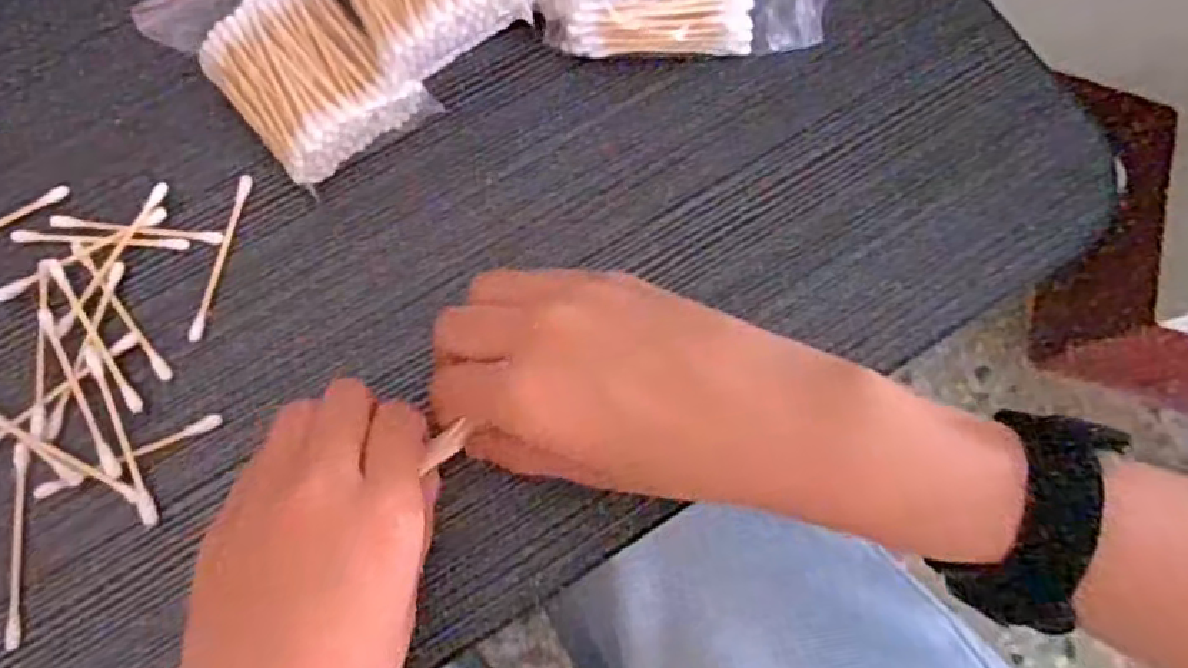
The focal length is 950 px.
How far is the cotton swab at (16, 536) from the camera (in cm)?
33.9
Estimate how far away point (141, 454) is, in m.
0.347
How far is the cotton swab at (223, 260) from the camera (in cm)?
37.7
